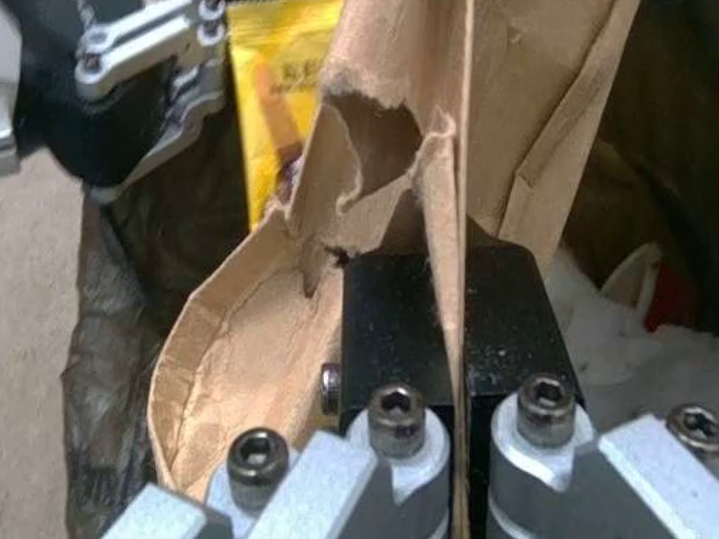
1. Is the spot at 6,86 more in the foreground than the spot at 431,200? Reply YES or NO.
NO
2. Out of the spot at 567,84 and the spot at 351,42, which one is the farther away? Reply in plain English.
Comparing the spot at 351,42 and the spot at 567,84, the more distant object is the spot at 567,84.
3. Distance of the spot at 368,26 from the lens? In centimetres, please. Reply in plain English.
The camera sees the spot at 368,26 at a depth of 11.8 centimeters.
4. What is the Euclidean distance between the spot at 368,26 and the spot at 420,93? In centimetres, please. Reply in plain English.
The Euclidean distance from the spot at 368,26 to the spot at 420,93 measures 1.5 centimeters.
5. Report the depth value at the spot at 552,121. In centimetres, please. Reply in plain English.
The distance from the camera to the spot at 552,121 comes out to 15.7 centimeters.
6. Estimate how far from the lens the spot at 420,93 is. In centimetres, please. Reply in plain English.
As far as I can tell, the spot at 420,93 is 12.7 centimeters from the camera.
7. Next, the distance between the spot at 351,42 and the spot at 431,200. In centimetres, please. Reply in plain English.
From the spot at 351,42 to the spot at 431,200 it is 2.6 centimeters.
